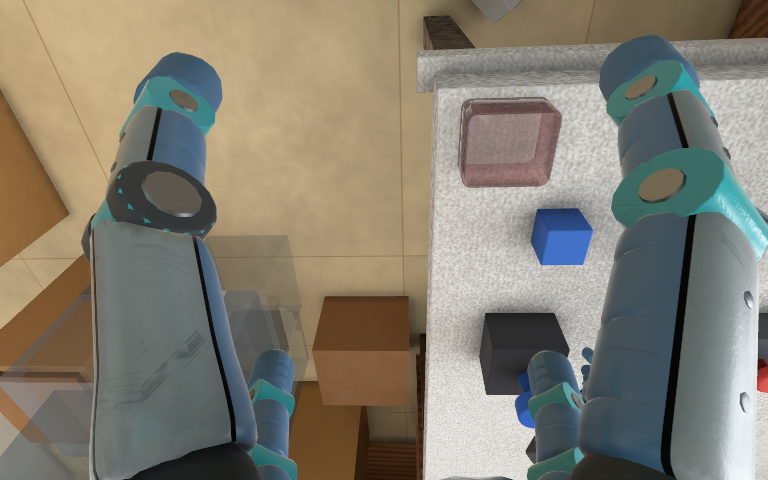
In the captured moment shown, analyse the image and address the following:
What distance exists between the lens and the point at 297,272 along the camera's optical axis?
5.203 feet

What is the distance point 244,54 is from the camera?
1.142 meters

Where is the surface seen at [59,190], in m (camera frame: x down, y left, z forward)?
(-0.172, 1.131, 1.420)

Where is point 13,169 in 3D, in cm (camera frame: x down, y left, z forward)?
(-21.9, 114.9, 126.4)

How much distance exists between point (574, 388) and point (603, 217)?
1.397ft

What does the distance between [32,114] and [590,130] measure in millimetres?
1578

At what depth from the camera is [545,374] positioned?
0.460 feet

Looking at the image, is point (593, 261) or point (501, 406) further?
point (501, 406)

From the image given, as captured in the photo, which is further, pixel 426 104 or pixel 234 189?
pixel 234 189

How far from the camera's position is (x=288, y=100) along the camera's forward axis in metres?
1.210

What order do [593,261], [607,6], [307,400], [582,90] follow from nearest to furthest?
[582,90] → [593,261] → [607,6] → [307,400]

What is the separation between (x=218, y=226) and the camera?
147.8 cm

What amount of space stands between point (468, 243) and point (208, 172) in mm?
1103

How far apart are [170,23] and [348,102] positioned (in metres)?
0.517

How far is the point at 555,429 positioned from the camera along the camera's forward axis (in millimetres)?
117

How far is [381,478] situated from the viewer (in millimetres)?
2396

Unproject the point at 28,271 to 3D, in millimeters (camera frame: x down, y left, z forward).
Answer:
(127, 1432, 1642)

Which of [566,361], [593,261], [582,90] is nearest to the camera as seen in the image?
[566,361]

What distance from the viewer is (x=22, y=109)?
1.260 meters

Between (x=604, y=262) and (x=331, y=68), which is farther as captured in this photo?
(x=331, y=68)

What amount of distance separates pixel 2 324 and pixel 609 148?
96.36 inches

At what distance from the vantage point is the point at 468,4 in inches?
41.38

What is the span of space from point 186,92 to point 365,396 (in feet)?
5.259
